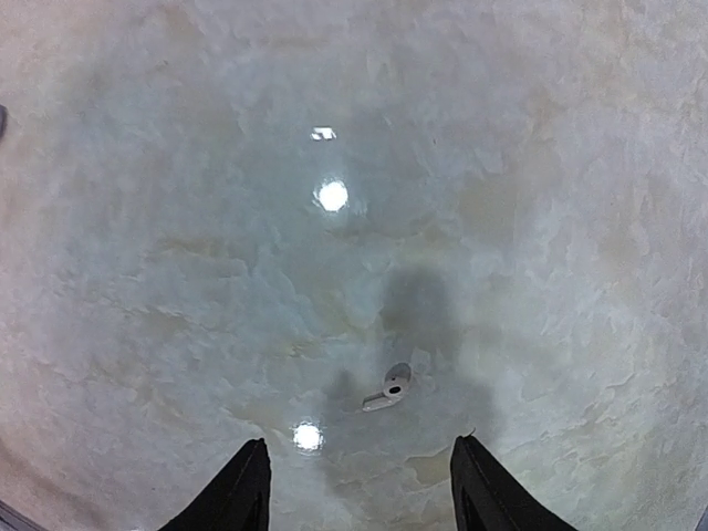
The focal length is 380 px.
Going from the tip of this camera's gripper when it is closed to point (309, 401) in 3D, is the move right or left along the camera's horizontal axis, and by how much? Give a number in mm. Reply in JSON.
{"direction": "left", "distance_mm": 30}

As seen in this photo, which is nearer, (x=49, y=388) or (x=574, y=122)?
(x=574, y=122)

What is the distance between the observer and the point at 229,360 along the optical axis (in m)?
0.227

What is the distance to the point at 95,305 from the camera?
9.03 inches

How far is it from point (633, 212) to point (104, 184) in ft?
1.233

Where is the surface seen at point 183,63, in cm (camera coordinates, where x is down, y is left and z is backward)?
(-14.0, 12.1, -22.0)

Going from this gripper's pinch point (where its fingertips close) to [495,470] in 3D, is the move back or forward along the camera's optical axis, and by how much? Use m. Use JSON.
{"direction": "back", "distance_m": 0.021}

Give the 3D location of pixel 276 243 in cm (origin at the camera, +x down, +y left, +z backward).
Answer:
(-1.2, 4.8, -22.3)

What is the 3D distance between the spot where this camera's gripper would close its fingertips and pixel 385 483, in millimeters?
167

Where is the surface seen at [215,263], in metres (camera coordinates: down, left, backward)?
(0.000, 0.087, -0.225)

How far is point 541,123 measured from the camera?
21.4cm

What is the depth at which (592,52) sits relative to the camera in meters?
0.210

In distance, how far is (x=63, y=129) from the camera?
22.5 cm

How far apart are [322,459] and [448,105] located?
0.242 meters

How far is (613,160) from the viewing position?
213 millimetres

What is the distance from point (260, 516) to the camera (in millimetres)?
83

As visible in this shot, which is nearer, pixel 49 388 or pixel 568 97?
pixel 568 97

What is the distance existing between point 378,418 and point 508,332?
98mm

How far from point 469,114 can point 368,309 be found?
13.6 centimetres

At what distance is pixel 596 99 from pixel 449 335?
0.645 feet

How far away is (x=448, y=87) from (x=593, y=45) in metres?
0.130

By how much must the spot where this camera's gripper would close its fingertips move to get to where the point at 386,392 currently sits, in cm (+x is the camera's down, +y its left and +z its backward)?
(2.4, -1.7, -12.4)

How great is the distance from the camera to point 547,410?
0.726 ft

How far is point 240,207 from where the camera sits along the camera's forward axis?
223mm
